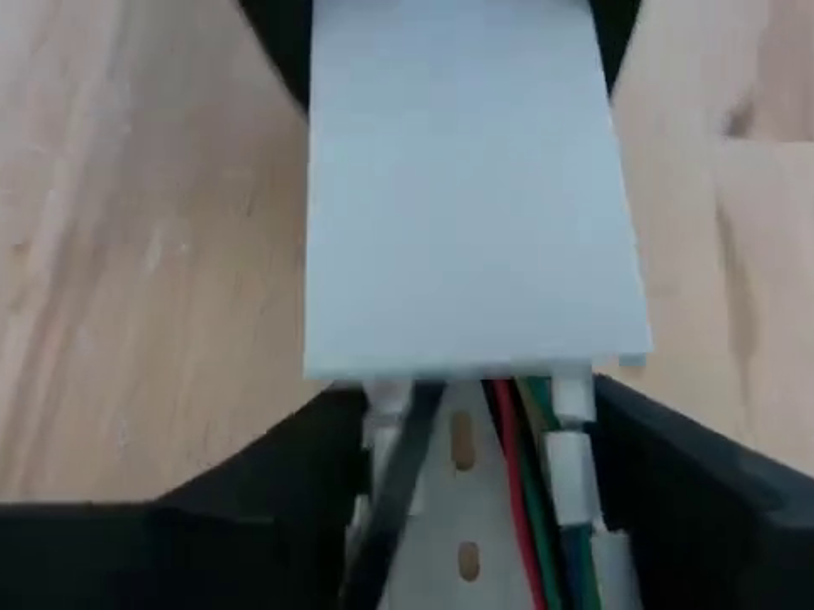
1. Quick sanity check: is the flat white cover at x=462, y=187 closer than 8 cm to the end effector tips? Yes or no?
Yes
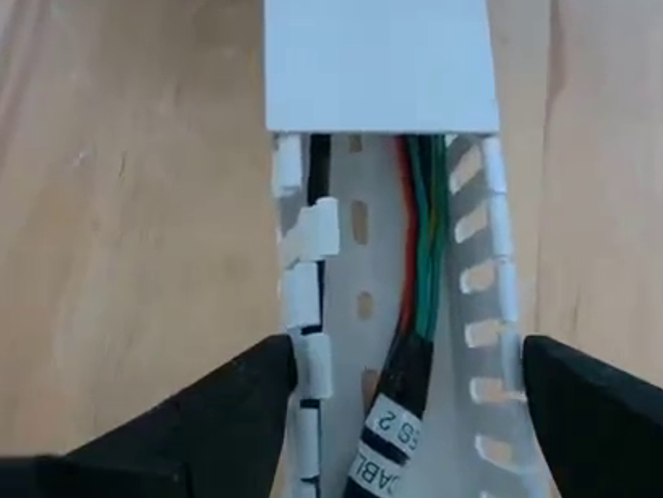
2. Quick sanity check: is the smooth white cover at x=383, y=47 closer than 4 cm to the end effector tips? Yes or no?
No
